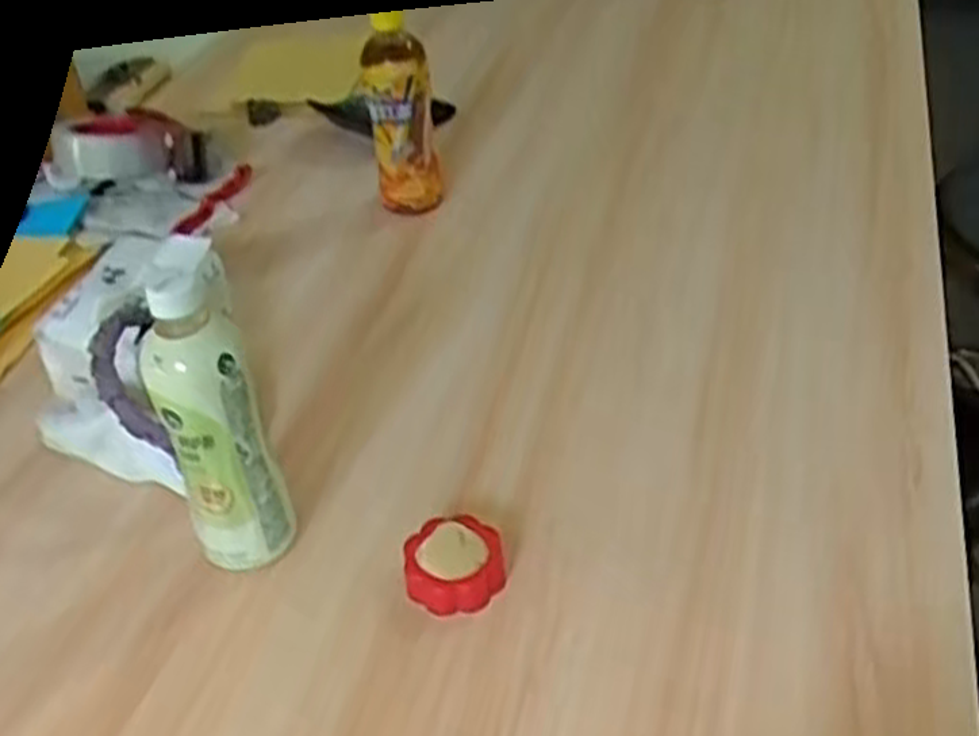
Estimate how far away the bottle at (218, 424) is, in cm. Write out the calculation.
Edges: (167, 238), (264, 566)
True size: about 21.4 cm
Apparent size = sqrt((264 - 167)^2 + (566 - 238)^2) = 342 px
Focal length: about 1040 px
Distance = focal length * true size / apparent size = 1040 * 21.4 / 342 = 65.1 cm
